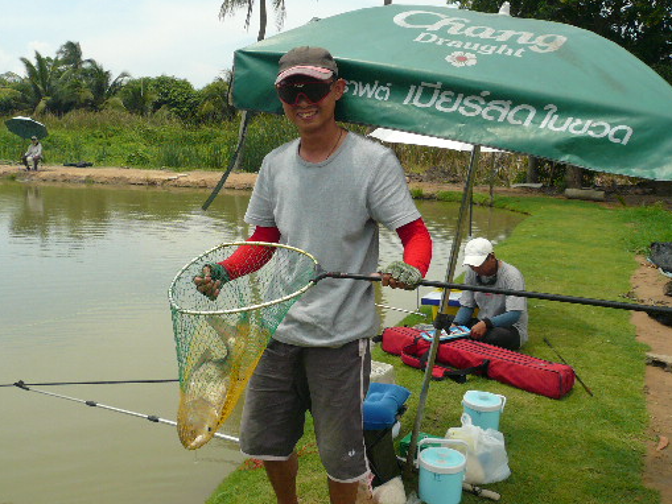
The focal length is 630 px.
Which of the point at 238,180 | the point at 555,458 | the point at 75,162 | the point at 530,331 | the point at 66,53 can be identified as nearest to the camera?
the point at 555,458

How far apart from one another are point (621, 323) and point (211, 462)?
4.61 metres

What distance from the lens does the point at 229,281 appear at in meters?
2.55

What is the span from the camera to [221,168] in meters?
25.8

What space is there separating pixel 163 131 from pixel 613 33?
20163mm

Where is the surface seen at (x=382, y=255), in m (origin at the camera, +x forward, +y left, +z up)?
(10.48, -0.76, -0.05)

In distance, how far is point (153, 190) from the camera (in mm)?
20940

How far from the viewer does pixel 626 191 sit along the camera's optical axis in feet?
68.8

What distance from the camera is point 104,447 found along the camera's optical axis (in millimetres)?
4171

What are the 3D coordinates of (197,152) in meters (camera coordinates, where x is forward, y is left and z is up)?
(26.01, 5.71, 4.11)

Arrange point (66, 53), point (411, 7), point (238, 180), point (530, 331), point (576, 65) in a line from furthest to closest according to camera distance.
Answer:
point (66, 53)
point (238, 180)
point (530, 331)
point (411, 7)
point (576, 65)

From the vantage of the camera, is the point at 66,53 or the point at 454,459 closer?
the point at 454,459

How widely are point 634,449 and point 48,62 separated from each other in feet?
147

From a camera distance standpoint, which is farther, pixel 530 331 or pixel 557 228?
pixel 557 228

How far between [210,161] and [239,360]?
79.0ft

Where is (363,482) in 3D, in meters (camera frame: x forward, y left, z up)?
(2.95, -0.13, -1.06)

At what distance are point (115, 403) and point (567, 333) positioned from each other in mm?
4175

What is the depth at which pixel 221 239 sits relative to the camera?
11.8 metres

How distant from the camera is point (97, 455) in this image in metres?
4.07

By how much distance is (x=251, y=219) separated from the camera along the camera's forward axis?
2.58 metres

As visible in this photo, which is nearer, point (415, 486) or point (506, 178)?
point (415, 486)

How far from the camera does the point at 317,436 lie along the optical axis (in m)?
2.49

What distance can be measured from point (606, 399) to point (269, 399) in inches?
124
